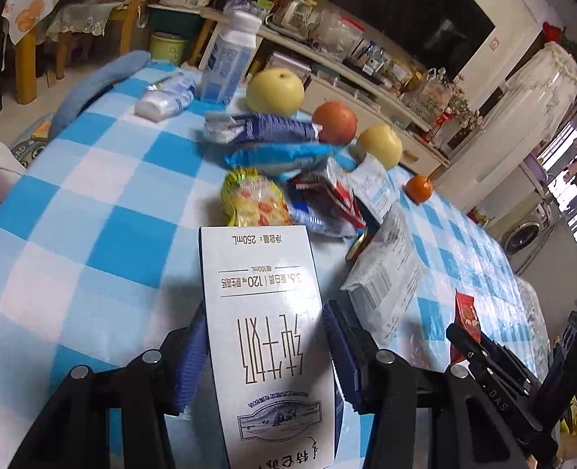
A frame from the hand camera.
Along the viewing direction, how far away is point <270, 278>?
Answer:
The camera is 11.3 centimetres from point <270, 278>.
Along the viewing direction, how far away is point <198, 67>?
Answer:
The camera is 106.9 centimetres from point <198, 67>.
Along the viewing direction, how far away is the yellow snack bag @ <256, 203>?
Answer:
The camera is 18.2 centimetres from the yellow snack bag @ <256, 203>.
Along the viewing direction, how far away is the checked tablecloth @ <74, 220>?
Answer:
The camera is 14.1 centimetres from the checked tablecloth @ <74, 220>.
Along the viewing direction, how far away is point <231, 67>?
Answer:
The camera is 26.8 centimetres from point <231, 67>.
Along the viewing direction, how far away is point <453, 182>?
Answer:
The camera is 158.4 centimetres from point <453, 182>.
